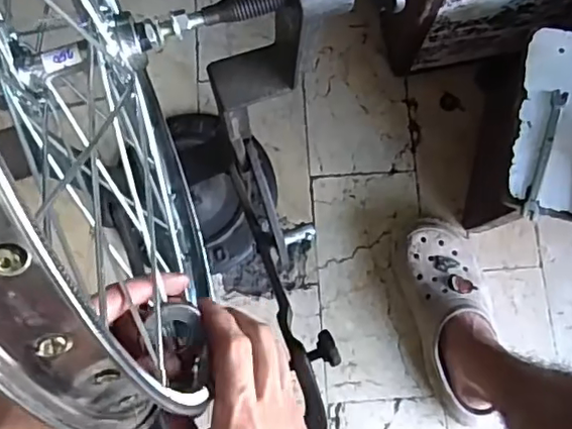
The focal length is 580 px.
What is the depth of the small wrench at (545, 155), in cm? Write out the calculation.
Edge pixels: (560, 89), (528, 218)
Real size across the line of sight ~ 13.0 cm
Size in the image = sqrt((560 - 528)**2 + (218 - 89)**2) = 133 px
Depth = focal length * real size / size in the image = 580 * 13.0 / 133 = 56.7 cm
